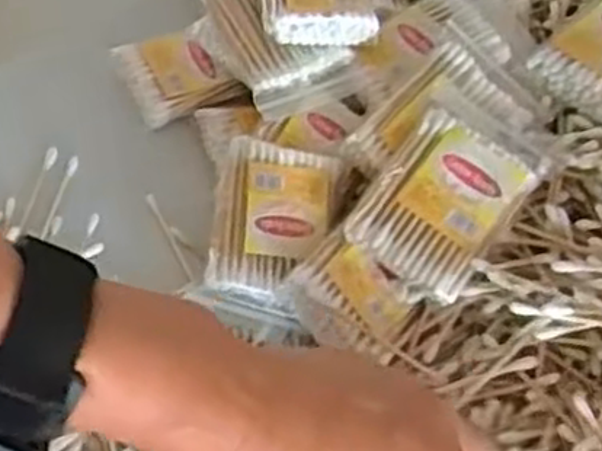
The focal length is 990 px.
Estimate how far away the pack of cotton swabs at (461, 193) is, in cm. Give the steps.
Edge pixels: (501, 123), (392, 275)
Physical span ≈ 8.5 cm
Span in the image = √((501 - 392)² + (275 - 123)²) = 187 px
Depth = focal length × physical span / span in the image = 990 × 8.5 / 187 = 45.0 cm
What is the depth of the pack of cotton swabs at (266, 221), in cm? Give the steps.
Edge pixels: (287, 148), (244, 318)
Physical span ≈ 8.2 cm
Span in the image = √((287 - 244)² + (318 - 148)²) = 175 px
Depth = focal length × physical span / span in the image = 990 × 8.2 / 175 = 46.4 cm
